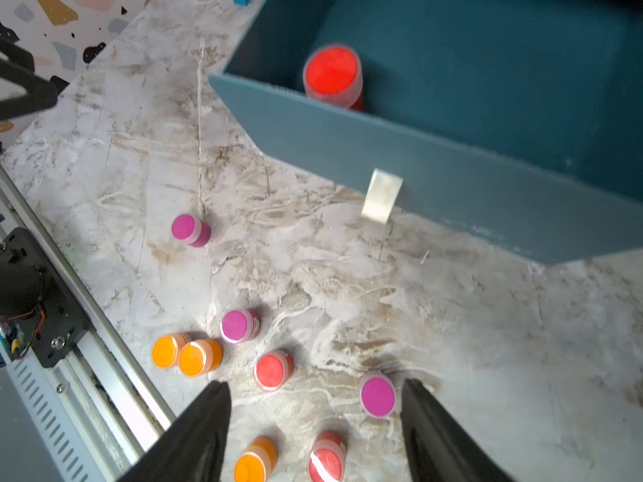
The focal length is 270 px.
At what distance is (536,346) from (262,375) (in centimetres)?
26.8

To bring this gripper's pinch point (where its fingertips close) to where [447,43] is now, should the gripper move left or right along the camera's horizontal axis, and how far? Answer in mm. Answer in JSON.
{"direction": "right", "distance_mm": 83}

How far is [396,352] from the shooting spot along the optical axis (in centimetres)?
28.3

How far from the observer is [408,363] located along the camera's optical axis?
279 millimetres

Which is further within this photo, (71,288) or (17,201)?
(17,201)

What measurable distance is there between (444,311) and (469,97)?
19.6cm

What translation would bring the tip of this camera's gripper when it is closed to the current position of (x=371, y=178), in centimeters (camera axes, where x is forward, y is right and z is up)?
(5.0, 2.8, 8.1)

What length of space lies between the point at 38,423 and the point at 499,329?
53.4 centimetres

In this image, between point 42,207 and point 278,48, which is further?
point 42,207

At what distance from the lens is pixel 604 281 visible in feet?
0.89

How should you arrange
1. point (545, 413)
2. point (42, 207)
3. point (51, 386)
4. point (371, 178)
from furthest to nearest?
point (42, 207) > point (51, 386) > point (545, 413) > point (371, 178)

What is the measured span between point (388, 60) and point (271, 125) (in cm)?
9.7

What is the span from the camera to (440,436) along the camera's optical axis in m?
0.07

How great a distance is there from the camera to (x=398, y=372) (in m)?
0.28

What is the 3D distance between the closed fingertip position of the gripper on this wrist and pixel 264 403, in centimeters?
23.3

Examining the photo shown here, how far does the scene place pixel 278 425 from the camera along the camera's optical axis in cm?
28.3

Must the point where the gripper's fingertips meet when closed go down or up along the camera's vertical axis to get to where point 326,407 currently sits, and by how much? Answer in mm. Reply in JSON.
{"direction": "down", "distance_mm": 110}

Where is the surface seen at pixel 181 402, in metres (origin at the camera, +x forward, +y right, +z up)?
(0.303, -0.158, -0.170)

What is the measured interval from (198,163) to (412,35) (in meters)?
0.31

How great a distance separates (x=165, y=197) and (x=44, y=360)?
0.24 m

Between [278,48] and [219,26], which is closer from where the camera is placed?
[278,48]

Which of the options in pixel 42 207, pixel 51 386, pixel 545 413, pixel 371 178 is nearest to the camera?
pixel 371 178

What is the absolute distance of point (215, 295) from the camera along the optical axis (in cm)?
32.6

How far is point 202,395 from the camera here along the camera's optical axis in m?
0.08

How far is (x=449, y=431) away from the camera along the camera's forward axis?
70 millimetres

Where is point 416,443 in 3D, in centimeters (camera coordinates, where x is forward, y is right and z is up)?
(8.4, 2.9, -5.8)

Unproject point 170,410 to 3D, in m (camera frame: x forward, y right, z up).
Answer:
(0.303, -0.171, -0.179)
